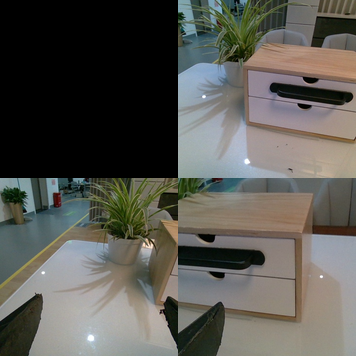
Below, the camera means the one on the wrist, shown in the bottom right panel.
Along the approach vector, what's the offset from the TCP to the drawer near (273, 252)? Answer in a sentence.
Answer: The along-axis distance from the fingertips to the drawer near (273, 252) works out to 22.0 centimetres.
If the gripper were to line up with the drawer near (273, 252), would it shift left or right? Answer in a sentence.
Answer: To grasp the drawer near (273, 252), the jaws have to slide left.
